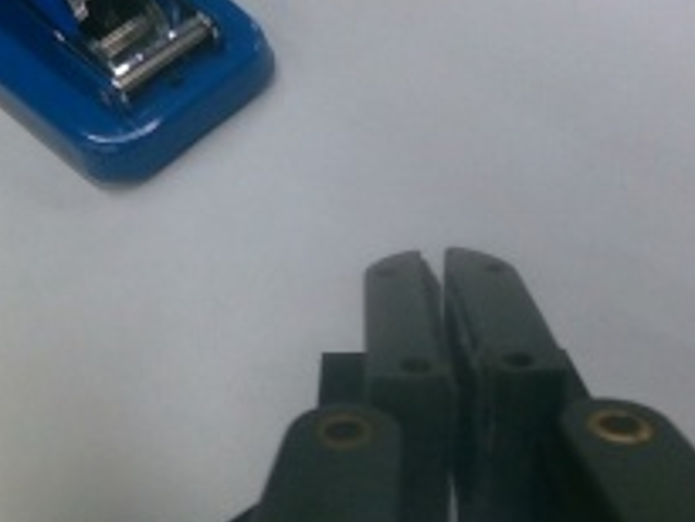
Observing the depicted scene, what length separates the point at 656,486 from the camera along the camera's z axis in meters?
0.060

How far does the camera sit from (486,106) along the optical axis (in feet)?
0.543

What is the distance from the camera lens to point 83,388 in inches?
5.34

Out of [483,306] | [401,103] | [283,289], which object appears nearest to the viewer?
[483,306]

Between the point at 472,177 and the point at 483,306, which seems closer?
the point at 483,306

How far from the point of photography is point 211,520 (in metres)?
0.124

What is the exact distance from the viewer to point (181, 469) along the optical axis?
128mm

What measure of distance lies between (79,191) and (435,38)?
0.088 metres

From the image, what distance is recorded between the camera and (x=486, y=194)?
15.4 cm

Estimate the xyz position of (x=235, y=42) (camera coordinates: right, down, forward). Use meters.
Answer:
(-0.024, -0.047, 0.161)

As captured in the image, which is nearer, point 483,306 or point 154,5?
point 483,306

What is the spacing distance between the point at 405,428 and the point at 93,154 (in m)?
0.100

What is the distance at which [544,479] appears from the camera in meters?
0.074

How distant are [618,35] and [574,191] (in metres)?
0.048

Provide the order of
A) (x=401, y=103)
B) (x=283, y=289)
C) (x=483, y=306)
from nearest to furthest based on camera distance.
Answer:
1. (x=483, y=306)
2. (x=283, y=289)
3. (x=401, y=103)

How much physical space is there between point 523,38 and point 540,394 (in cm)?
12.3

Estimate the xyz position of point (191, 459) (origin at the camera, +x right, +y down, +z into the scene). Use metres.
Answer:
(-0.027, 0.035, 0.129)

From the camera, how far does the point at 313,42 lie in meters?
0.175

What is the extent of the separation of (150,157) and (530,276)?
8.1 cm

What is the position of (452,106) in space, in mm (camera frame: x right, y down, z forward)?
(24, -35, 166)

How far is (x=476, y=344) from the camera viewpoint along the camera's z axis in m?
0.080

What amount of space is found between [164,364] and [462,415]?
0.074 meters
